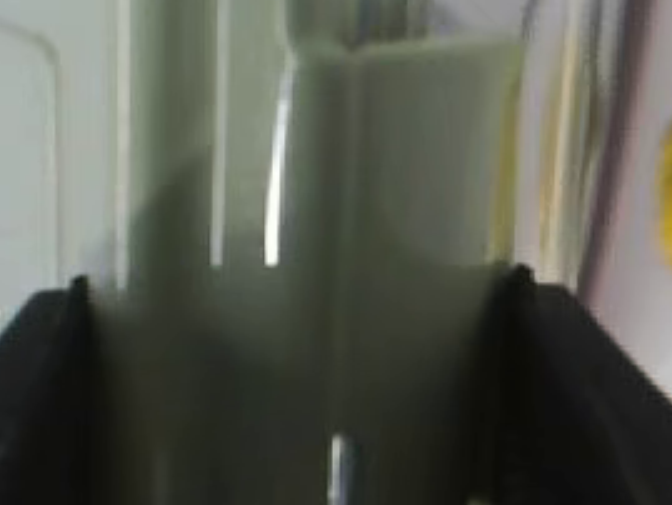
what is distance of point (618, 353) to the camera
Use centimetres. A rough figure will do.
10 centimetres
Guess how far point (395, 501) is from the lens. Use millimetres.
107 millimetres
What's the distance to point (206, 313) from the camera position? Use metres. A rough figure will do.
0.10 metres
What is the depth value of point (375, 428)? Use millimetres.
104 millimetres
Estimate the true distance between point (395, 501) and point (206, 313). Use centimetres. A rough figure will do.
2 centimetres
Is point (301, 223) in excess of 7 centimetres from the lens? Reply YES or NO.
YES
